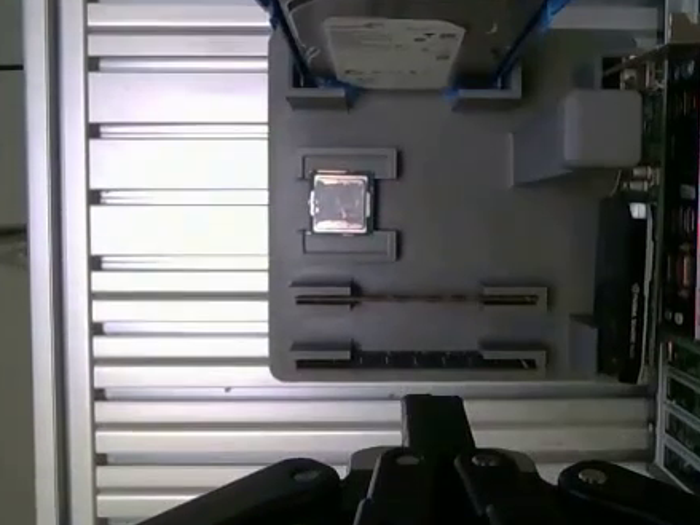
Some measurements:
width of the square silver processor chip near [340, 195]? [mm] That'd be about 34 millimetres.
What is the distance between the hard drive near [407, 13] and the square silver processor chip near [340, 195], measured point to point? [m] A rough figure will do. About 0.14 metres.
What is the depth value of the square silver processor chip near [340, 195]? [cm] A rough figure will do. The camera is 36 centimetres from the square silver processor chip near [340, 195].
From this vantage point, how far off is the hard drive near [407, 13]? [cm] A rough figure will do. The hard drive near [407, 13] sits about 24 centimetres away.
